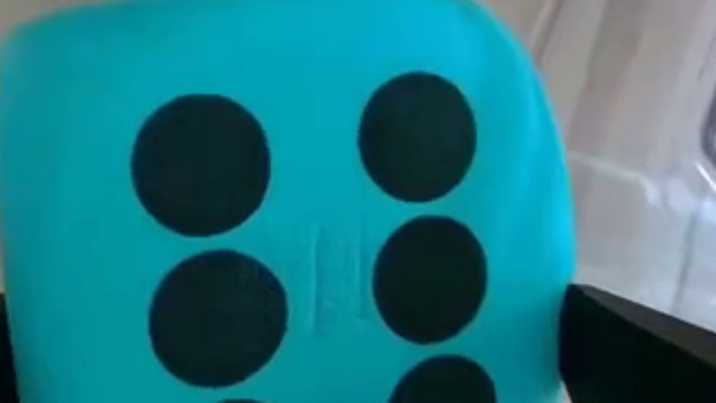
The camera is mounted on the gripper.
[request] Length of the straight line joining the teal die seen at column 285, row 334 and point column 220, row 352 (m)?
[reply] 0.009 meters
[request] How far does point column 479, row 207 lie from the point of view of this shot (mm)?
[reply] 101 millimeters
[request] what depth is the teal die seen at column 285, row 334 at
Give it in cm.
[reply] 9.3 centimeters
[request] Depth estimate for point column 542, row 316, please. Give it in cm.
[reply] 10.5 centimeters
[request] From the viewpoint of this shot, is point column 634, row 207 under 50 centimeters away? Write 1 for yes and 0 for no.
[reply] 1
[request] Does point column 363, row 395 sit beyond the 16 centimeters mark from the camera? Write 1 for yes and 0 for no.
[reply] 0
